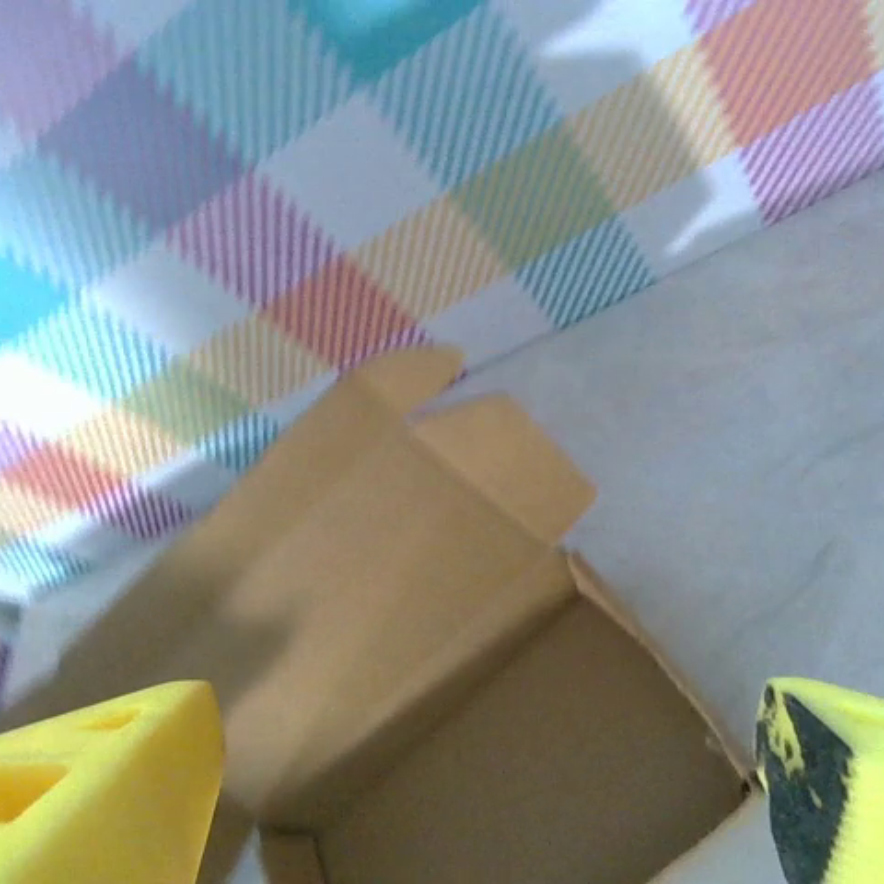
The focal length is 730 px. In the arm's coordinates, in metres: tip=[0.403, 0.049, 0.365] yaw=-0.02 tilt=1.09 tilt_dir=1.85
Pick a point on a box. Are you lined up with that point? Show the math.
Box: at (448, 719)
Where the gripper would land if it went straight down: (846, 841)
Gap right in the picture ≈ -0.234 m
Gap up in the picture ≈ 0.082 m
Picture right, in the arm's axes = (cos(yaw), sin(yaw)) = (cos(-0.02), sin(-0.02)) = (1.000, -0.020)
Picture up, in the arm's axes = (-sin(yaw), cos(yaw)) = (0.020, 1.000)
Move = gap right × picture right + gap up × picture up = -0.234 × (1.000, -0.020) + 0.082 × (0.020, 1.000) = (-0.232, 0.087) m
New position = tip + move = (0.403, 0.049) + (-0.232, 0.087) = (0.171, 0.136) m
Distance to move = √((-0.232)² + 0.087²) = 0.248 m
Lined up (within 0.02 m)? 0.248 ≥ 0.02, so no
